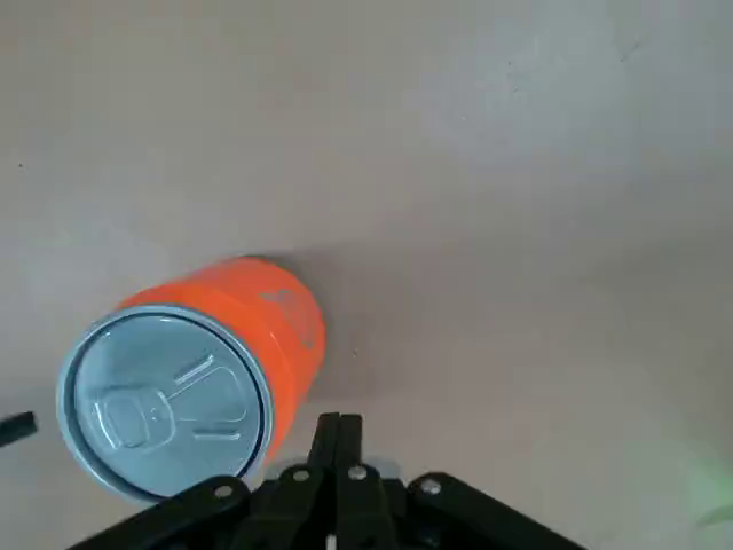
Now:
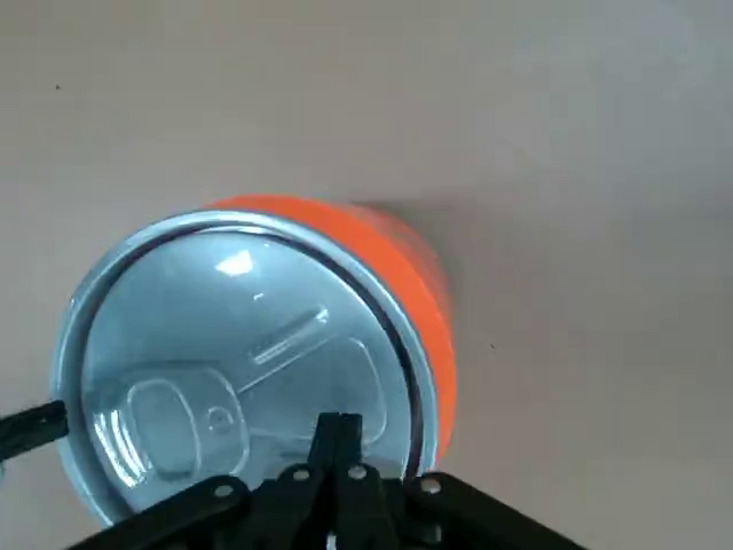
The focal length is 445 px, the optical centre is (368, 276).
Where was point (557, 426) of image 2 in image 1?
[400, 402]
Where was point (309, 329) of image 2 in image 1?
[204, 364]
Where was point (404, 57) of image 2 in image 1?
[286, 154]
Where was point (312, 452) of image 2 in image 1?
on the gripper
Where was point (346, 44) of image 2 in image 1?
[244, 142]
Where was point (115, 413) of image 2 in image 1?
[97, 414]
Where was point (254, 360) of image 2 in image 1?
[176, 381]
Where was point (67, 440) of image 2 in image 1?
[69, 430]
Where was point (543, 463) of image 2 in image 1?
[392, 427]
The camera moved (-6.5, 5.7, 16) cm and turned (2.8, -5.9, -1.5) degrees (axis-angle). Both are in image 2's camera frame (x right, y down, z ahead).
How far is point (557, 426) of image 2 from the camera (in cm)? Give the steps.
Same point in image 1: (400, 402)
Lens distortion: small
With the camera's turn undone = (400, 402) rotated by (-2.8, 5.9, 1.5) degrees = (444, 429)
Parallax in x = 444 − 557 = -113 px
Pixels from centre = 444 − 368 = 76 px
Depth = (focal length × move right − pixels from centre × move ahead) / parallax = (445 × (-6.5) − 76 × 16) / (-113) = (-2892.5 − 1216) / (-113) = -4108.5 / (-113) = 36.4 cm
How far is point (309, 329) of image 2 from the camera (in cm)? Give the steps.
Same point in image 1: (204, 364)
Lens distortion: small
With the camera's turn undone = (204, 364) rotated by (-2.8, 5.9, 1.5) degrees = (250, 380)
Parallax in x = 250 − 309 = -59 px
Pixels from centre = 250 − 368 = -118 px
Depth = (focal length × move right − pixels from centre × move ahead) / parallax = (445 × (-6.5) − (-118) × 16) / (-59) = (-2892.5 − (-1888)) / (-59) = -1004.5 / (-59) = 17.0 cm
